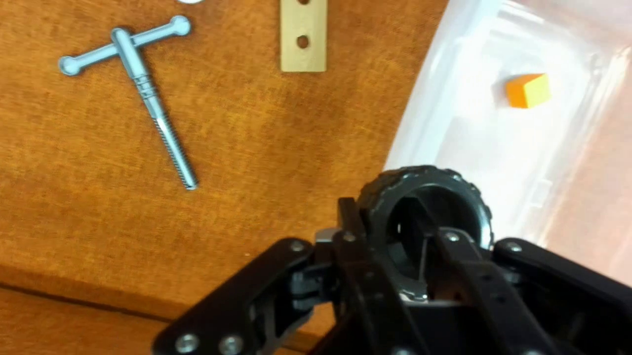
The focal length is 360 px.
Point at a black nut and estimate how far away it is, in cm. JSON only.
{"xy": [449, 206], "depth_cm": 16.8}
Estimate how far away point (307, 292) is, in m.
0.12
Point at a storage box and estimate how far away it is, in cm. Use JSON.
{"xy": [447, 93], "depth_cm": 35.2}
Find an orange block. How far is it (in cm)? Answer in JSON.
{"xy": [527, 91], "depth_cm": 32.8}
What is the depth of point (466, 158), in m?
0.37
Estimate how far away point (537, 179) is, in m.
0.39
